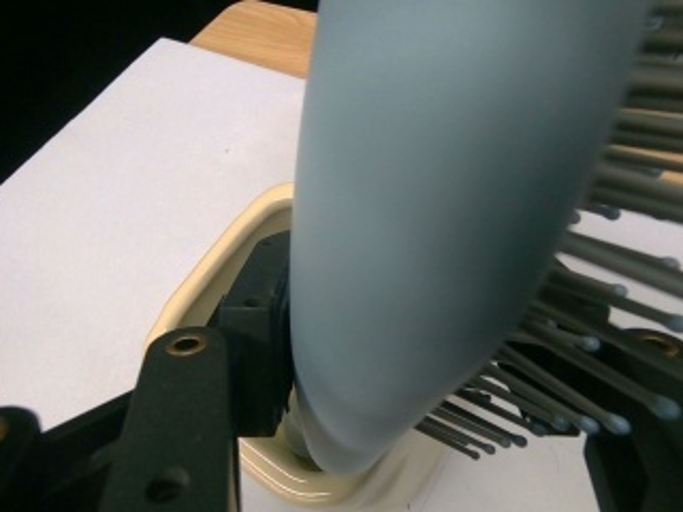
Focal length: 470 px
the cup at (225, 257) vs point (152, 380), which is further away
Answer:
That's the cup at (225, 257).
